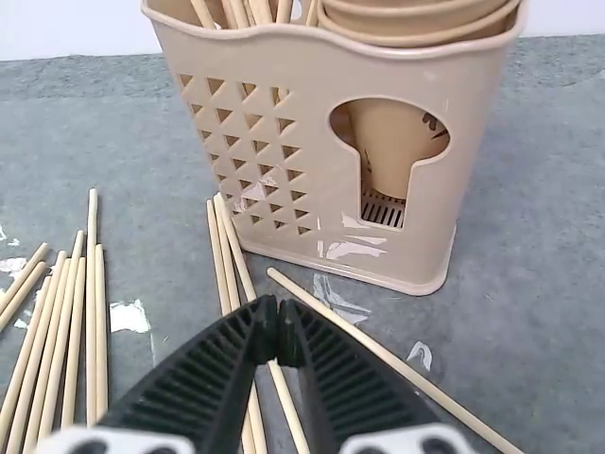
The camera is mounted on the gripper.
**Is the beige basket at pixel (312, 161) set back farther from the camera than the wooden chopstick at pixel (66, 331)?
A. Yes B. No**
B

**The wooden chopstick at pixel (66, 331) and the beige basket at pixel (312, 161): distance?
A. 8.7 centimeters B. 18.4 centimeters**
B

**please estimate depth for the point at (369, 73)
A. 22.8 centimeters B. 53.6 centimeters C. 14.8 centimeters D. 34.9 centimeters**
C

**How much distance separates the camera from the point at (372, 270)?
A. 13.1 centimeters B. 25.5 centimeters**
B

**Determine whether the point at (265, 50) is located at a distance greater than 20 centimeters from the camera.
A. No B. Yes**
A

**What depth would a depth sensor at the camera report for the point at (89, 362)?
A. 115.6 centimeters B. 52.9 centimeters C. 24.2 centimeters D. 252.9 centimeters**
C

**How far from the point at (123, 80) is the point at (265, 50)?
A. 18.0 centimeters B. 66.5 centimeters C. 34.6 centimeters D. 127.8 centimeters**
C

